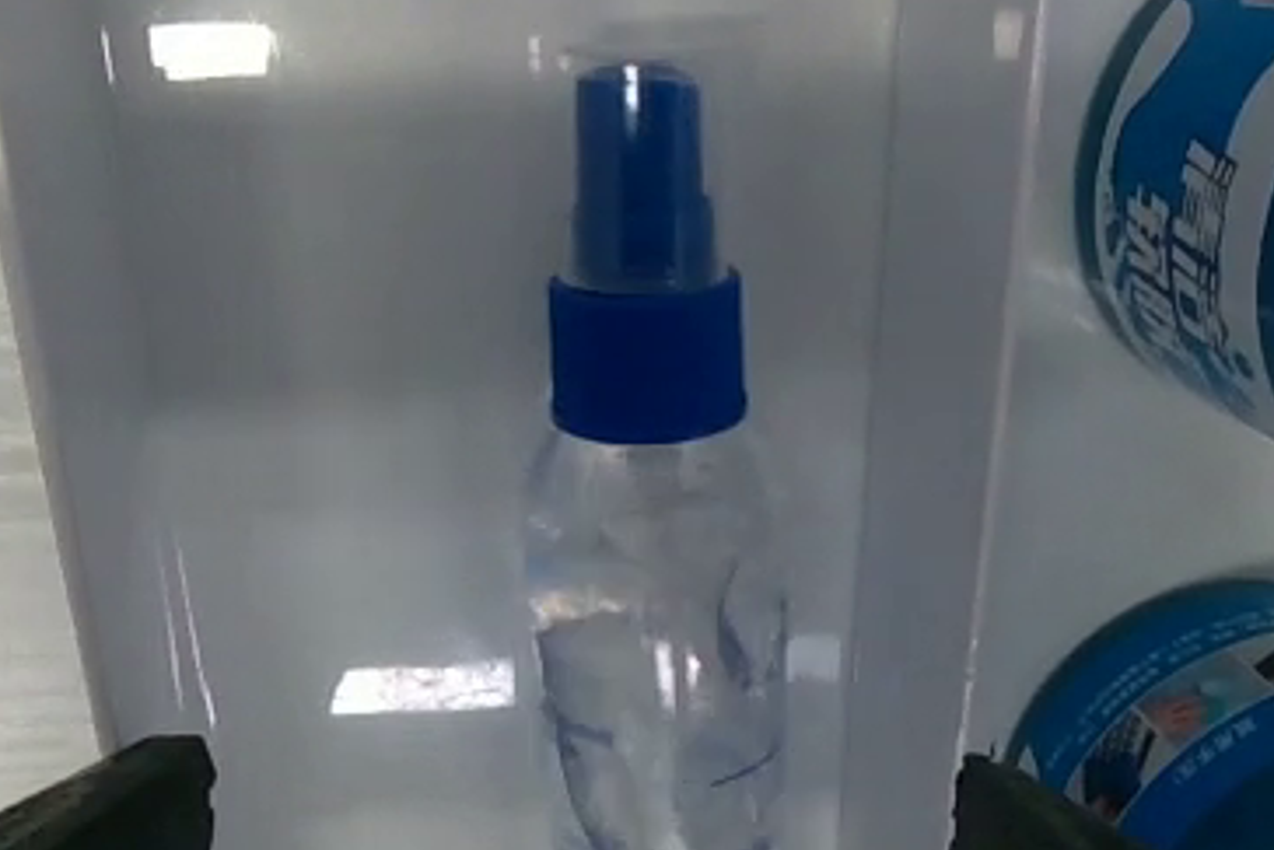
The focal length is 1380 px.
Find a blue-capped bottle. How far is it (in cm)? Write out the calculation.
Position in the image: (652, 575)
Edges: (531, 576), (775, 557)
Size in the image = √((775 - 531)² + (576 - 557)²) = 245 px
Actual size ≈ 3.2 cm
Distance = focal length · actual size / size in the image = 1380 · 3.2 / 245 = 18.0 cm
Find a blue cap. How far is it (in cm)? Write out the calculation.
Position in the image: (645, 313)
Edges: (636, 63), (650, 441)
Size in the image = √((650 - 636)² + (441 - 63)²) = 378 px
Actual size ≈ 4.2 cm
Distance = focal length · actual size / size in the image = 1380 · 4.2 / 378 = 15.3 cm
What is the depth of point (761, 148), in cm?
16.5
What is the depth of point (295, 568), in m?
0.18
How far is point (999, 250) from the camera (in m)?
0.16
